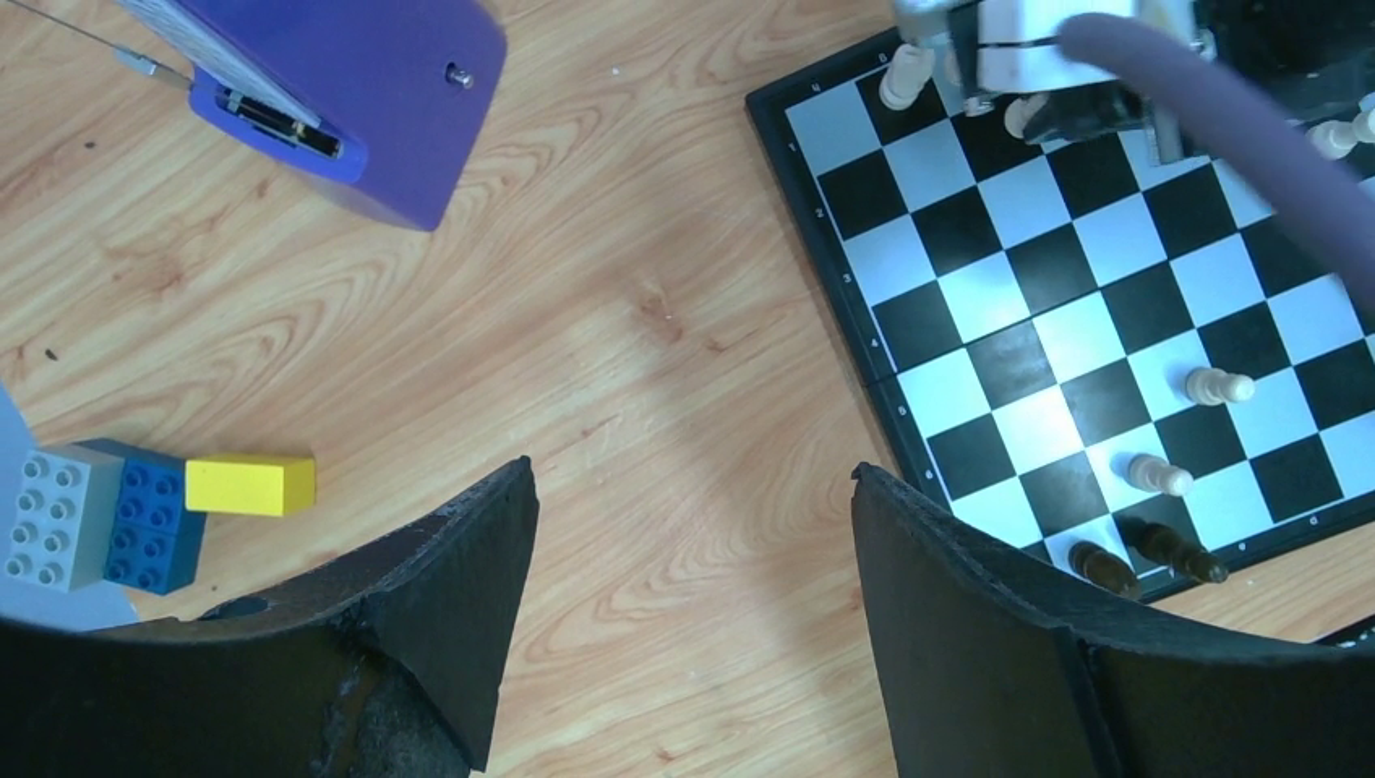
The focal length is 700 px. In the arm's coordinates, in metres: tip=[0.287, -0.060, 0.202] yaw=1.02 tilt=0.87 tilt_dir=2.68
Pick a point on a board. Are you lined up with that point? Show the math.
Board: pixel (1048, 274)
Going straight down, the gripper lands at: (735, 422)
Offset right in the picture ≈ 0.139 m
Offset up in the picture ≈ 0.069 m
Picture right, in the arm's axes = (cos(yaw), sin(yaw)) = (cos(1.02), sin(1.02)) = (0.523, 0.852)
Picture up, in the arm's axes = (-sin(yaw), cos(yaw)) = (-0.852, 0.523)
Move = offset right × picture right + offset up × picture up = 0.139 × (0.523, 0.852) + 0.069 × (-0.852, 0.523) = (0.014, 0.155) m
Goal = tip + move = (0.287, -0.060) + (0.014, 0.155) = (0.301, 0.095) m
Length of the move = √(0.014² + 0.155²) = 0.156 m
Lined up (within 0.02 m)? 0.156 ≥ 0.02, so no
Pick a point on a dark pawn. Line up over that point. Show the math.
Dark pawn: pixel (1095, 563)
Going straight down, the gripper lands at: (735, 422)
Offset right in the picture ≈ 0.158 m
Offset up in the picture ≈ -0.057 m
Picture right, in the arm's axes = (cos(yaw), sin(yaw)) = (cos(1.02), sin(1.02)) = (0.523, 0.852)
Picture up, in the arm's axes = (-sin(yaw), cos(yaw)) = (-0.852, 0.523)
Move = offset right × picture right + offset up × picture up = 0.158 × (0.523, 0.852) + (-0.057) × (-0.852, 0.523) = (0.131, 0.105) m
Goal = tip + move = (0.287, -0.060) + (0.131, 0.105) = (0.418, 0.045) m
Length of the move = √(0.131² + 0.105²) = 0.168 m
Already lined up (within 0.02 m)? 0.168 ≥ 0.02, so no
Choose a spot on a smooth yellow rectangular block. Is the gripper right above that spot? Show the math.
Smooth yellow rectangular block: pixel (250, 485)
Going straight down, the gripper lands at: (735, 422)
Offset right in the picture ≈ -0.230 m
Offset up in the picture ≈ -0.033 m
Picture right, in the arm's axes = (cos(yaw), sin(yaw)) = (cos(1.02), sin(1.02)) = (0.523, 0.852)
Picture up, in the arm's axes = (-sin(yaw), cos(yaw)) = (-0.852, 0.523)
Move = offset right × picture right + offset up × picture up = -0.230 × (0.523, 0.852) + (-0.033) × (-0.852, 0.523) = (-0.092, -0.213) m
Goal = tip + move = (0.287, -0.060) + (-0.092, -0.213) = (0.195, -0.273) m
Length of the move = √((-0.092)² + (-0.213)²) = 0.232 m
Lined up (within 0.02 m)? 0.232 ≥ 0.02, so no
